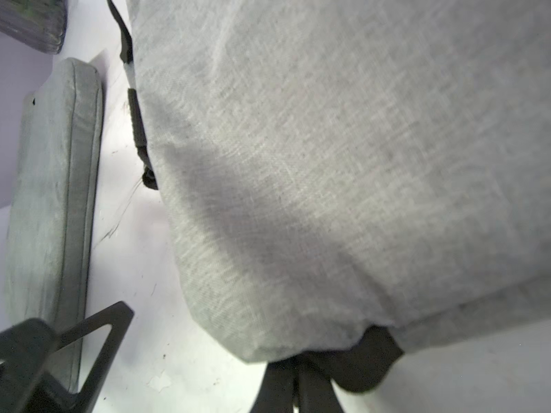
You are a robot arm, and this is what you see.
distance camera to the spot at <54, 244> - 29.8 centimeters
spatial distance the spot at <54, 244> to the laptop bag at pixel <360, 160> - 37.0 centimeters
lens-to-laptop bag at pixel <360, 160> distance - 7.5 centimeters
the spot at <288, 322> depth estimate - 7.6 centimeters
